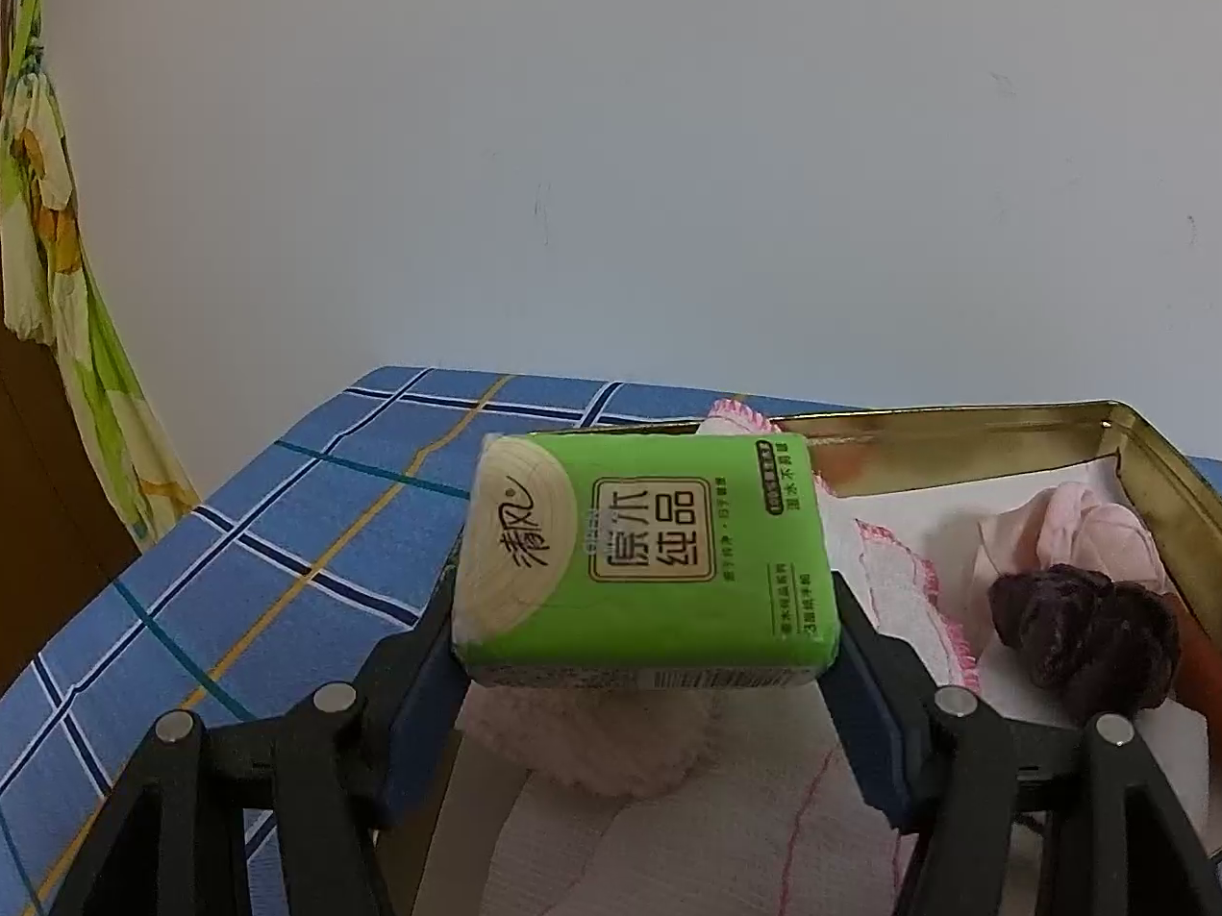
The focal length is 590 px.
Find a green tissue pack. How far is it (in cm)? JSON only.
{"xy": [615, 560], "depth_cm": 9.5}
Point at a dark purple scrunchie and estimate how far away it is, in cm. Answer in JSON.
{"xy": [1091, 638], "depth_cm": 10.2}
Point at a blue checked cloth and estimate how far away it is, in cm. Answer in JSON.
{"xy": [268, 595], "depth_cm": 22.9}
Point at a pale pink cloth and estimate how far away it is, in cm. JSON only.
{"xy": [1064, 526], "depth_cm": 14.4}
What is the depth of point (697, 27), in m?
0.232
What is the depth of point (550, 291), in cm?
34.7
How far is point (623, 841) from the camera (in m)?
0.094
